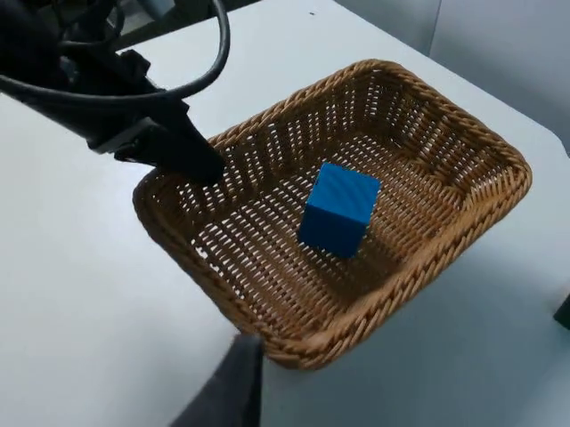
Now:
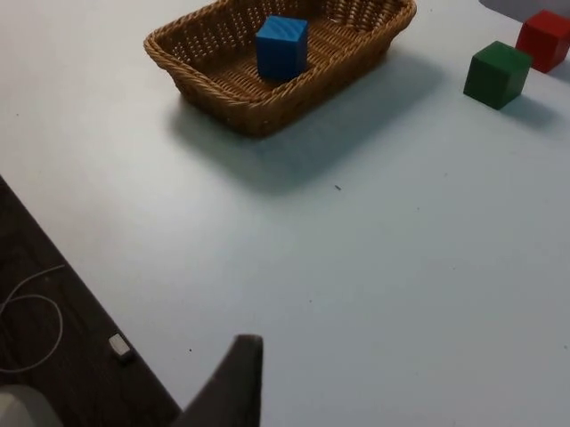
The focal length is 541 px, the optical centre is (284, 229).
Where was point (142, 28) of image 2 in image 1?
hidden
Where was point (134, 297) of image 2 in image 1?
out of view
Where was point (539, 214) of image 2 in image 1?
out of view
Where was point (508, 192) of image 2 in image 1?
out of view
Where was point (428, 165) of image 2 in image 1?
out of view
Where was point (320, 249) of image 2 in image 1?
out of view
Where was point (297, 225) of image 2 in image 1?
out of view
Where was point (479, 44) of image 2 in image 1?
out of view
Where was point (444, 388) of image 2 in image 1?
out of view
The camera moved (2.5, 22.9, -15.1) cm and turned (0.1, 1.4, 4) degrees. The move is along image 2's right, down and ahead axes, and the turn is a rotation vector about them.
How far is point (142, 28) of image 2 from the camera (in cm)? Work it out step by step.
Same point in image 1: hidden, so can't triangulate
Depth ≈ 76.1 cm
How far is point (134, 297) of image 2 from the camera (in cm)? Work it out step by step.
Same point in image 1: out of view, so can't triangulate
Depth ≈ 46.4 cm
